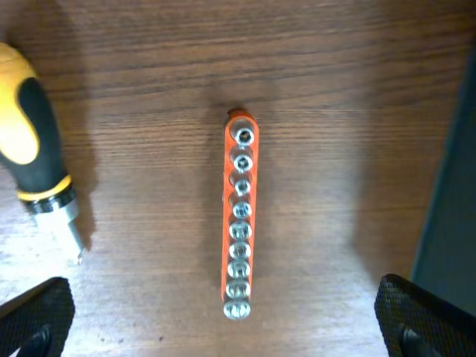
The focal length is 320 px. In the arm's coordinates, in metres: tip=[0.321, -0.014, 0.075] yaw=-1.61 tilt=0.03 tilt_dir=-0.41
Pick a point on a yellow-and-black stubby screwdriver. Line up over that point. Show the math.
Yellow-and-black stubby screwdriver: pixel (9, 103)
Spot straight below the gripper: (224, 185)
Error right in the image ≈ -0.085 m
Error up in the image ≈ 0.044 m
Image right, in the arm's axes = (cos(yaw), sin(yaw)) = (cos(-1.61), sin(-1.61)) = (-0.039, -0.999)
Image up, in the arm's axes = (-sin(yaw), cos(yaw)) = (0.999, -0.039)
Move = error right * image right + error up * image up = -0.085 * (-0.039, -0.999) + 0.044 * (0.999, -0.039) = (0.047, 0.083) m
Target = tip + move = (0.321, -0.014) + (0.047, 0.083) = (0.368, 0.069) m
Distance to move = sqrt(0.047^2 + 0.083^2) = 0.095 m
Lined up before the move (within 0.02 m)? 0.095 >= 0.02, so no
